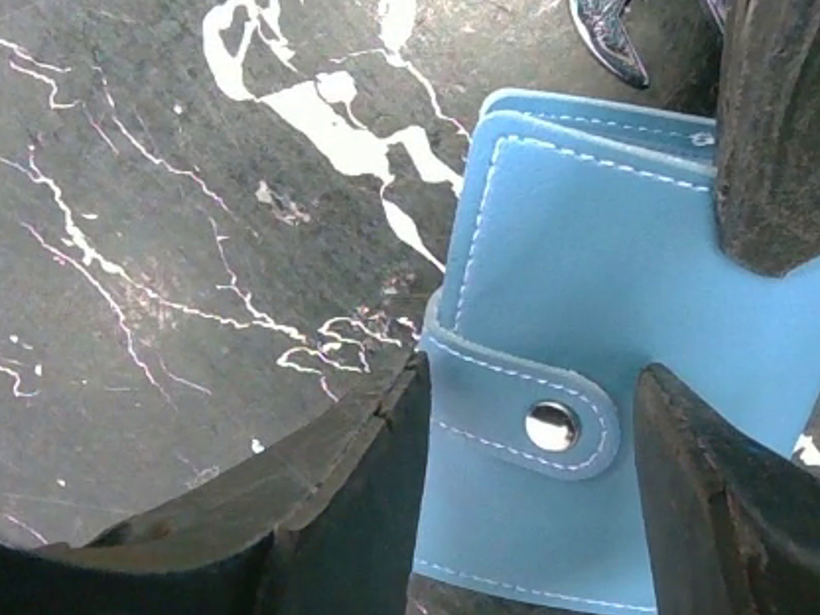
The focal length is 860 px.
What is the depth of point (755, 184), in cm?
11.4
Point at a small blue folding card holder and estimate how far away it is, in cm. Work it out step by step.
Location: (594, 288)
Opposite edges: (429, 312), (810, 413)
Span in the image = sqrt((810 - 429)**2 + (413 - 312)**2) = 394 px
Physical span ~ 7.2 cm
Depth = focal length * physical span / span in the image = 860 * 7.2 / 394 = 15.7 cm
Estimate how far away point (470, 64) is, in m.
0.182
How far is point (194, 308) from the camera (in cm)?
19.8
